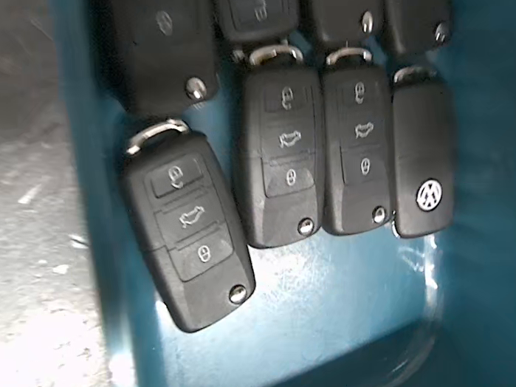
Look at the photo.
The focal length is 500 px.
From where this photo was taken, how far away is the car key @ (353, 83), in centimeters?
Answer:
About 18.7 cm.
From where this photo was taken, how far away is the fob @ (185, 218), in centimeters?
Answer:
About 16.6 cm.
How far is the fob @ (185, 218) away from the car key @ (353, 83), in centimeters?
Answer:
My estimate is 7.7 cm.
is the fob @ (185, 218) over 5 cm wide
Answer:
No
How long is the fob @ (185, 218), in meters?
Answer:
0.068 m.
